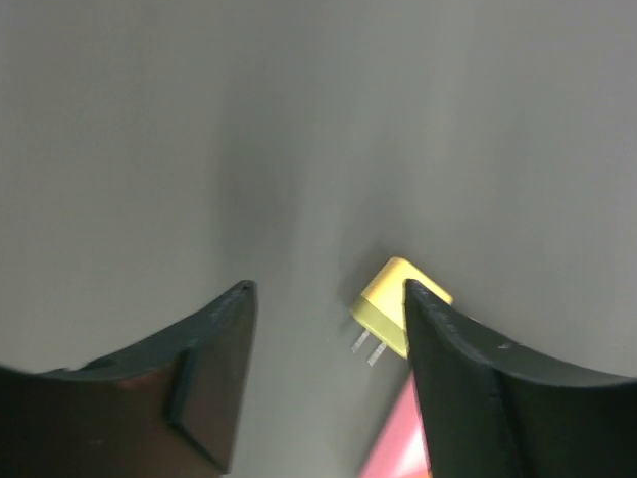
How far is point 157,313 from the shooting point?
0.806ft

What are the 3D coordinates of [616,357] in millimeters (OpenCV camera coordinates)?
(201, 80, 263)

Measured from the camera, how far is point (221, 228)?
247 mm

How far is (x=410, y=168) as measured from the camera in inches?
9.96

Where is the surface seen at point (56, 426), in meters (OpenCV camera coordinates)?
(-0.032, 0.023, 0.048)

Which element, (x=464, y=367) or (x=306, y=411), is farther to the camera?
(x=306, y=411)

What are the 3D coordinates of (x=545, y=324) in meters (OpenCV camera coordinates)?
(0.151, 0.057, 0.260)

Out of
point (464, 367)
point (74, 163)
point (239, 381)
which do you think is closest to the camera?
point (464, 367)

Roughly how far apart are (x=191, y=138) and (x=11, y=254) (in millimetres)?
128

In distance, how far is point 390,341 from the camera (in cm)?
22.6

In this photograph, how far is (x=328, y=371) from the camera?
252 millimetres

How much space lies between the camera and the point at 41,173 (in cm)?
24.0

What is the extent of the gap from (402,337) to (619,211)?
0.174 meters

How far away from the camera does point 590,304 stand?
10.28 inches

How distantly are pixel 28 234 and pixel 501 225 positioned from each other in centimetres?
29.5

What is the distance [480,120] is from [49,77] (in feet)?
0.877

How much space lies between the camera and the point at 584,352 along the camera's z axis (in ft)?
0.858

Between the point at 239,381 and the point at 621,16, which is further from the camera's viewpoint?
the point at 621,16

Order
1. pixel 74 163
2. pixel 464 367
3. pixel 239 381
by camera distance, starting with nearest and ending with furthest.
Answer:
pixel 464 367, pixel 239 381, pixel 74 163

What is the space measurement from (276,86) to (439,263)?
0.498ft

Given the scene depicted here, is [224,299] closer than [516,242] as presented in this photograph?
Yes

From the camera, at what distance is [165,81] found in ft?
0.798

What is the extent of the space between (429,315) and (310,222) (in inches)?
5.91
